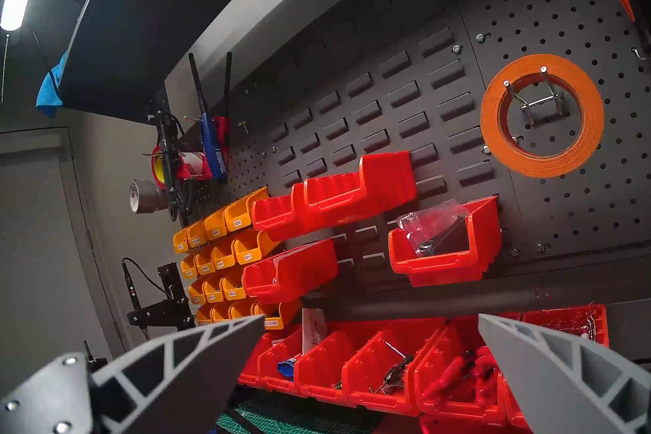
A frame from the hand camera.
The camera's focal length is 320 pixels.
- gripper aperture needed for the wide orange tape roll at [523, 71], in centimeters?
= 11.3
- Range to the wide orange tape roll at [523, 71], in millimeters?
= 279
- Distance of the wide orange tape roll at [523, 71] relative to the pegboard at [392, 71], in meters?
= 0.261
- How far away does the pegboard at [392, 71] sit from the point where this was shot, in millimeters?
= 491
